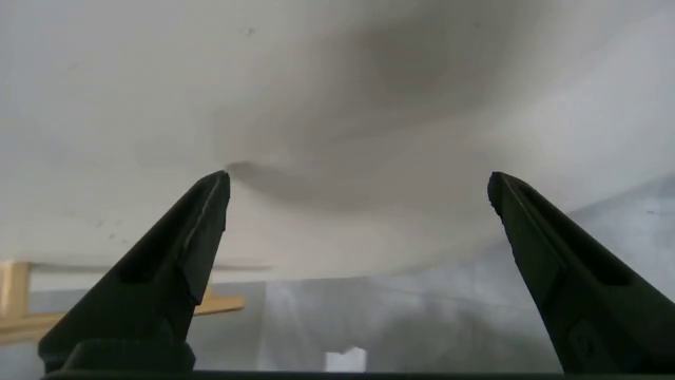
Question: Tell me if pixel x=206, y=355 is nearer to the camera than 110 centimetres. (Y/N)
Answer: Y.

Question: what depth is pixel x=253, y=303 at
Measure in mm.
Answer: 930 millimetres.

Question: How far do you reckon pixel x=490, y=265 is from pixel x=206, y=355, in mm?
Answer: 675 millimetres.

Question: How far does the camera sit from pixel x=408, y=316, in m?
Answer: 0.763 metres.

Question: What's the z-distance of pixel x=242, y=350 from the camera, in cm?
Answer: 90.2 centimetres.

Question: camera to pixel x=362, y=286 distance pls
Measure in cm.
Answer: 84.3 centimetres.

